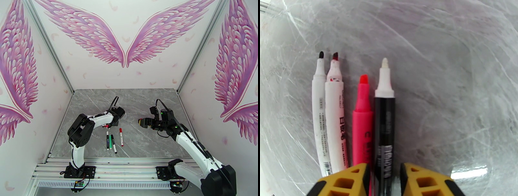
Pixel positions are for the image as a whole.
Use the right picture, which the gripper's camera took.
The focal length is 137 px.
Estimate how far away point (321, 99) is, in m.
0.100
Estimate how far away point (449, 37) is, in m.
0.083
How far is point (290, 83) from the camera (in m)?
0.134
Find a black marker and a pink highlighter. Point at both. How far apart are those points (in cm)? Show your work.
Black marker: at (384, 128), depth ≈ 8.6 cm
Pink highlighter: at (362, 128), depth ≈ 9.1 cm
Gap in the image plane ≈ 1.5 cm
Depth gap = 9.1 − 8.6 = 0.5 cm
Distance = √(gap in the image plane² + depth gap²) = √(1.5² + 0.5²) = 1.6 cm
